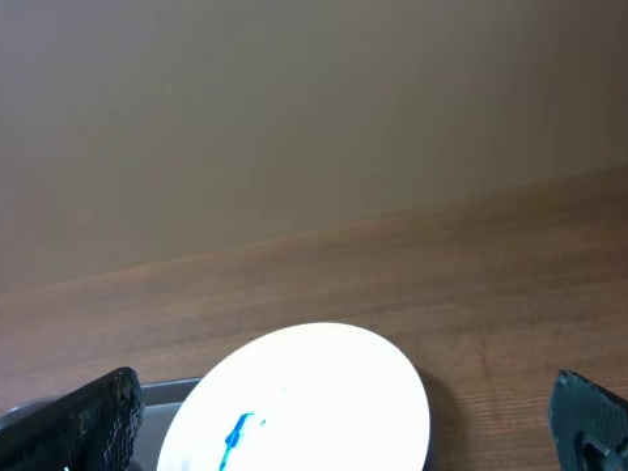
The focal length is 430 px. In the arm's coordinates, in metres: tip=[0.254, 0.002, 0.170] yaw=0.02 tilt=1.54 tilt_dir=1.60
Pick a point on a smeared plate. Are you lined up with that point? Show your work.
Smeared plate: pixel (310, 403)
Where the gripper would land if lowered vertically: below the picture
Error right in the picture ~ -0.068 m
Error up in the picture ~ 0.162 m
Picture right, in the arm's axes = (cos(yaw), sin(yaw)) = (cos(0.02), sin(0.02)) = (1.000, 0.020)
Picture up, in the arm's axes = (-sin(yaw), cos(yaw)) = (-0.020, 1.000)
Move = error right * picture right + error up * picture up = -0.068 * (1.000, 0.020) + 0.162 * (-0.020, 1.000) = (-0.071, 0.161) m
Target = tip + move = (0.254, 0.002) + (-0.071, 0.161) = (0.183, 0.163) m
Length of the move = sqrt((-0.071)**2 + 0.161**2) = 0.176 m
Lined up (within 0.02 m)? 0.176 >= 0.02, so no
